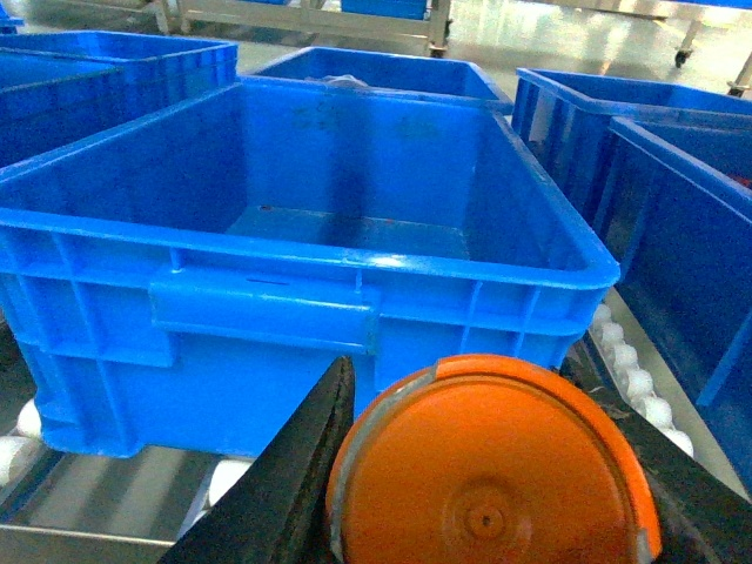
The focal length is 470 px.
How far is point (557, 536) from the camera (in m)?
0.062
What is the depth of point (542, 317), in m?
0.219
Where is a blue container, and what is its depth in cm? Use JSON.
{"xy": [267, 228], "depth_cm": 59.0}
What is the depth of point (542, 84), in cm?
78.0
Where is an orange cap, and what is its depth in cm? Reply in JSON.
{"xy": [482, 461], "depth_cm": 6.3}
